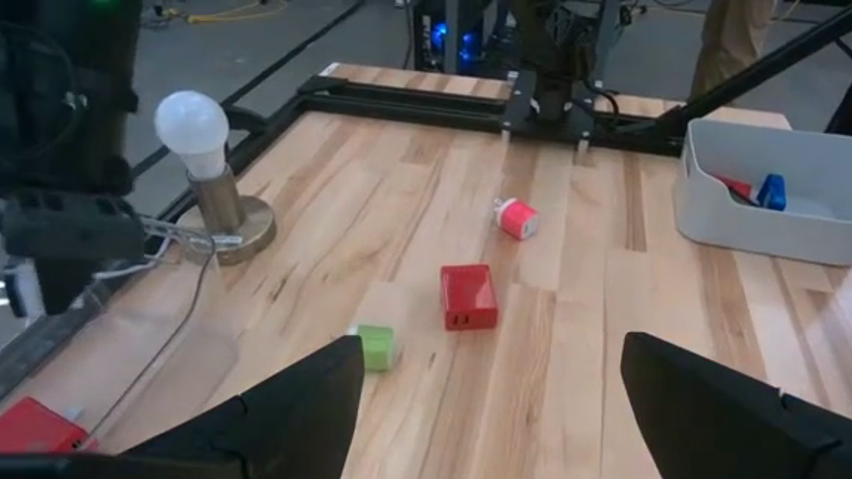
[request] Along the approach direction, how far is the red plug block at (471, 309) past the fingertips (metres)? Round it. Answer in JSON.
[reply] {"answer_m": 0.29}
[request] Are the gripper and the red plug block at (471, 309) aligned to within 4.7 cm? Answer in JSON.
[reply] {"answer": false}
